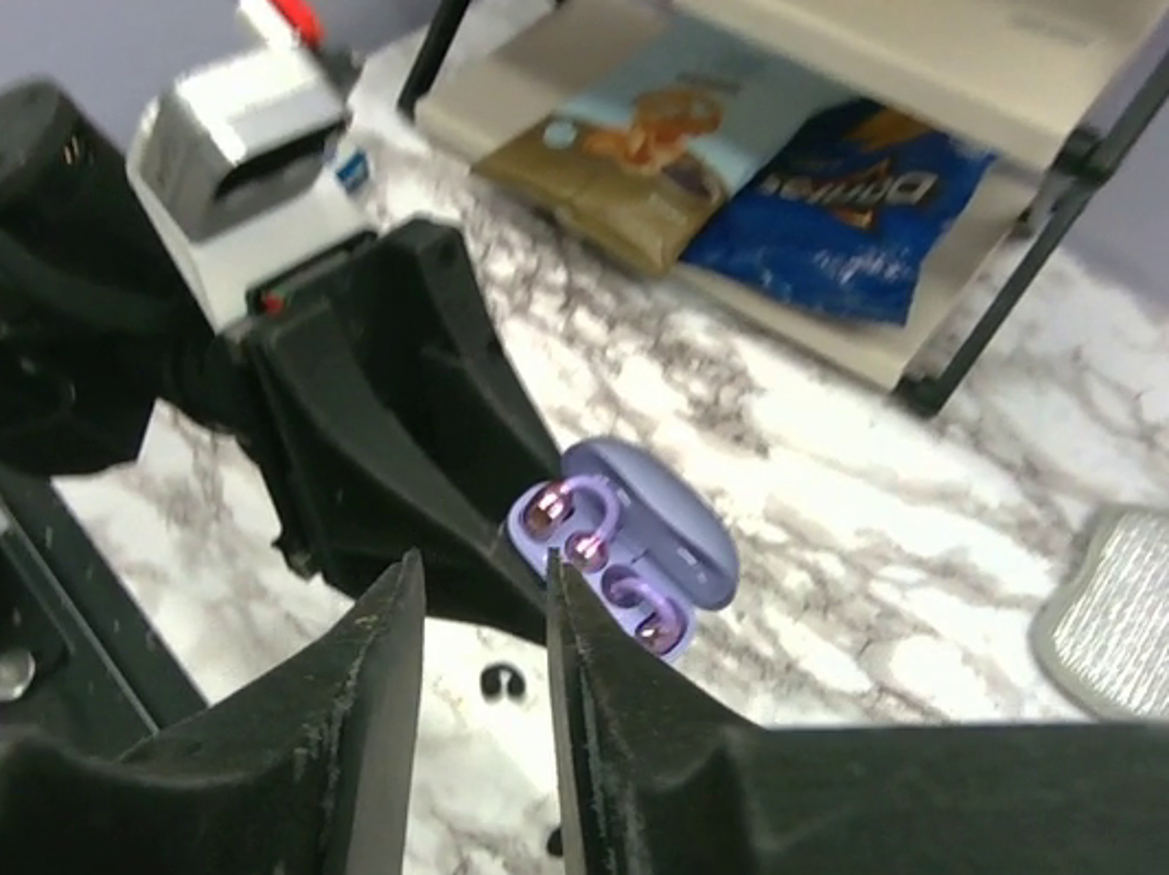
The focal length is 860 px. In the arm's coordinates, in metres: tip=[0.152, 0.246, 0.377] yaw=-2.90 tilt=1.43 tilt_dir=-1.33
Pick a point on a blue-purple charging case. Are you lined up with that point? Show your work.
Blue-purple charging case: pixel (670, 539)
Going straight down, the gripper lands at: (510, 862)
Error right in the image ~ 0.048 m
Error up in the image ~ 0.046 m
Image right, in the arm's axes = (cos(yaw), sin(yaw)) = (cos(-2.90), sin(-2.90)) = (-0.971, -0.239)
Image up, in the arm's axes = (-sin(yaw), cos(yaw)) = (0.239, -0.971)
Move = error right * image right + error up * image up = 0.048 * (-0.971, -0.239) + 0.046 * (0.239, -0.971) = (-0.036, -0.056) m
Goal = tip + move = (0.152, 0.246) + (-0.036, -0.056) = (0.116, 0.190) m
Length of the move = sqrt((-0.036)**2 + (-0.056)**2) = 0.067 m
Lined up (within 0.02 m)? 0.067 >= 0.02, so no
